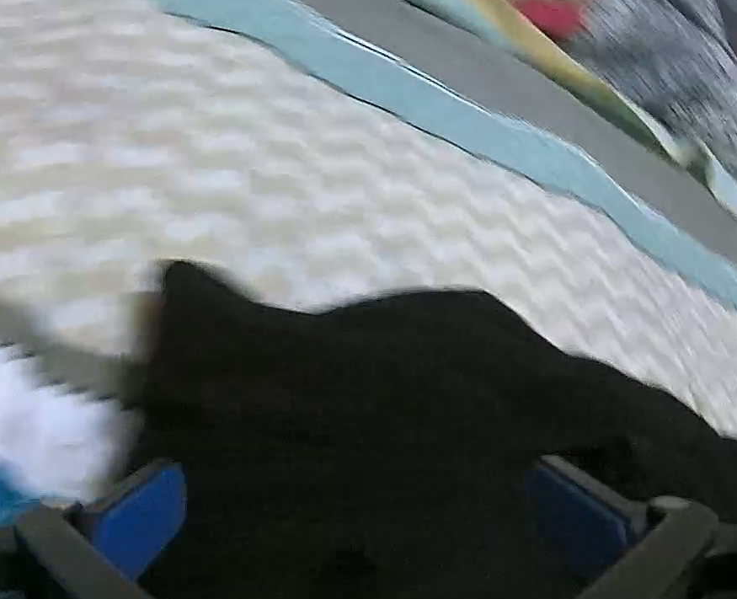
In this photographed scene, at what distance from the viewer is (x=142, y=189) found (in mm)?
285

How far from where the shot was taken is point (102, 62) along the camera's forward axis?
317mm

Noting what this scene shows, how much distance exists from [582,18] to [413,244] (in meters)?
0.516

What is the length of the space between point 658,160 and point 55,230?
708mm

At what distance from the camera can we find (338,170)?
14.99 inches

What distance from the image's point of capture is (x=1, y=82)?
266 millimetres

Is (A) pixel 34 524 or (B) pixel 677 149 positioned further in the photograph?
(B) pixel 677 149

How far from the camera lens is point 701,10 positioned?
859 millimetres

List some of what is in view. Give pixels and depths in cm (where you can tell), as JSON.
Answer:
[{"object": "patterned bedspread", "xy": [13, 147], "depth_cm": 24.8}, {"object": "black pants", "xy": [392, 391]}]

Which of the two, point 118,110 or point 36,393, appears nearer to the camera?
point 36,393

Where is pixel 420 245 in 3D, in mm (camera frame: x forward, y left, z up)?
(383, -32, 33)

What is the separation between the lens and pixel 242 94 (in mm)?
368

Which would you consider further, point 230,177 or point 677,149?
point 677,149

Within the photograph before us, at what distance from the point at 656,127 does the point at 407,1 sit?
1.333 ft

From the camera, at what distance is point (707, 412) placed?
1.473 ft

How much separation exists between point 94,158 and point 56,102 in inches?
1.70

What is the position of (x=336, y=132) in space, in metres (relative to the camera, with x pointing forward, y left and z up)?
(0.403, 0.021, 0.110)

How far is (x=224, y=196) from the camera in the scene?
0.313m
